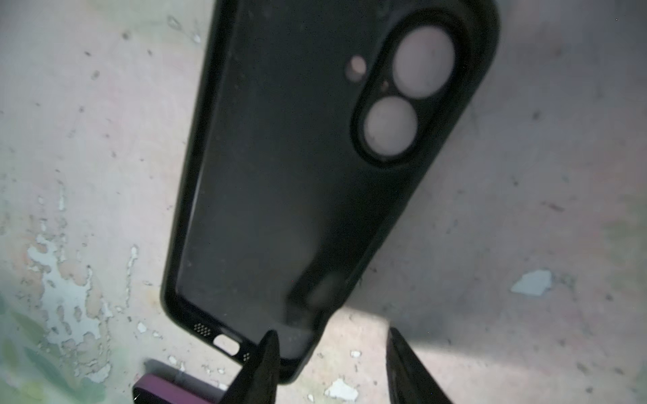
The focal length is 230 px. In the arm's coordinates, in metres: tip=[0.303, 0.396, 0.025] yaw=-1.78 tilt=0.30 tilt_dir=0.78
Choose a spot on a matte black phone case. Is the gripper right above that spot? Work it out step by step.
Matte black phone case: pixel (290, 201)
Going straight down, the gripper lands at: (330, 326)
Error right in the image ≈ -0.015 m
Error up in the image ≈ 0.054 m
Image right, in the arm's axes = (cos(yaw), sin(yaw)) = (cos(-1.78), sin(-1.78)) = (-0.208, -0.978)
Image up, in the arm's axes = (-sin(yaw), cos(yaw)) = (0.978, -0.208)
Move = error right × image right + error up × image up = -0.015 × (-0.208, -0.978) + 0.054 × (0.978, -0.208) = (0.056, 0.003) m
New position = tip + move = (0.303, 0.396) + (0.056, 0.003) = (0.359, 0.399) m
Length of the move = √(0.056² + 0.003²) = 0.056 m
Lined up (within 0.02 m)? 0.056 ≥ 0.02, so no
